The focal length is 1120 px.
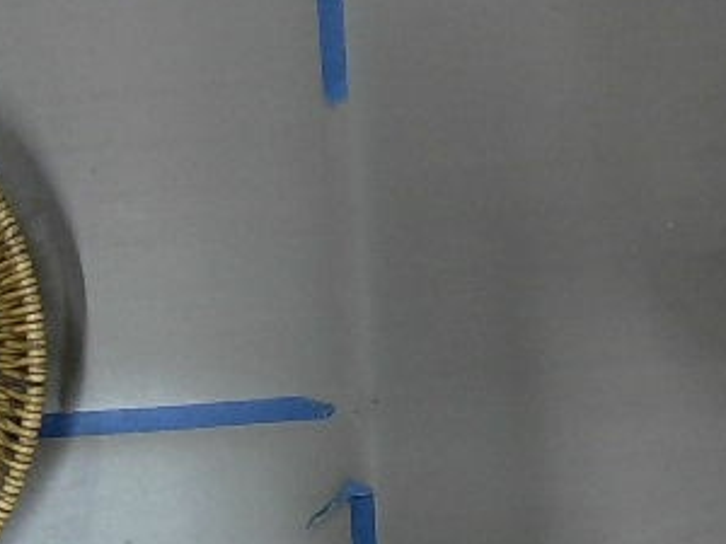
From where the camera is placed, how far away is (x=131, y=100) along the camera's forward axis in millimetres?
449

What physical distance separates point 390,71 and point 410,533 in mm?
184

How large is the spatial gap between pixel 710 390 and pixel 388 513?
13.6 cm

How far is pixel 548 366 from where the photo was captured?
0.455 m

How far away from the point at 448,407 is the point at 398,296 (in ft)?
0.160

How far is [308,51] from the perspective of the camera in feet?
1.493

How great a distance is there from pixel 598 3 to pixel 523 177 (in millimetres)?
73

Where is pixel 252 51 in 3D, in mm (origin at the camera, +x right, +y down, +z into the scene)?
(-44, -86, 453)

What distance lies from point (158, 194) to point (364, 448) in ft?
0.429

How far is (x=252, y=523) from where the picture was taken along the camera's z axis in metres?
0.443

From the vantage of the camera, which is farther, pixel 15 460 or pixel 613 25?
pixel 613 25

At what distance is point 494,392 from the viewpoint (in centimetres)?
45.3

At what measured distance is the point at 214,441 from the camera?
0.443m

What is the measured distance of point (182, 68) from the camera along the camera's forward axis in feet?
1.479

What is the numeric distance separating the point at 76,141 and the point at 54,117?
1.3cm

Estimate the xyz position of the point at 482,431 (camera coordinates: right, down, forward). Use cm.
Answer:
(4.8, 6.4, 45.2)

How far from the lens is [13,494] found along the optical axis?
15.60 inches

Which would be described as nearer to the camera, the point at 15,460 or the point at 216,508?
the point at 15,460

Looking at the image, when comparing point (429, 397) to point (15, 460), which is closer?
point (15, 460)

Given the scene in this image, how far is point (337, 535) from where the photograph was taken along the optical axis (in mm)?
445

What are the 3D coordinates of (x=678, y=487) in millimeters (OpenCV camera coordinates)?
(125, 86, 457)
